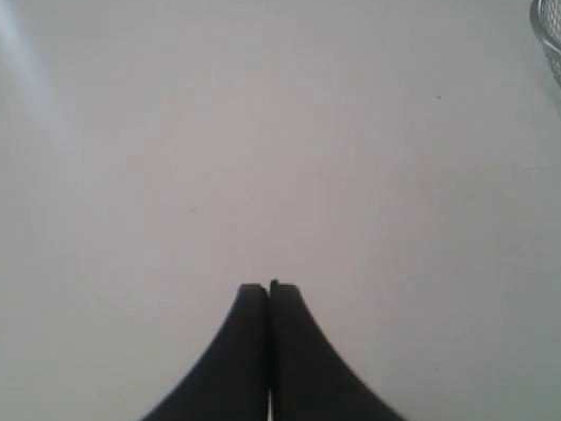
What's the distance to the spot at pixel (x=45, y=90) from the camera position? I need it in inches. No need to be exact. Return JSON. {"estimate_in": 18}
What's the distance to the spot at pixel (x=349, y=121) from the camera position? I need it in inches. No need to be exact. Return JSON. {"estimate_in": 15}
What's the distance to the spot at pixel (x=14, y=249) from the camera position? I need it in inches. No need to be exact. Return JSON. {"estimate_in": 12}
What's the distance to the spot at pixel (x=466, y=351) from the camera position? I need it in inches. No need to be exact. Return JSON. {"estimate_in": 10}
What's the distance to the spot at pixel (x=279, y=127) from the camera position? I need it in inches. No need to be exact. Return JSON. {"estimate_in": 15}
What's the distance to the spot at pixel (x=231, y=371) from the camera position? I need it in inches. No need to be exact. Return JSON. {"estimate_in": 3}
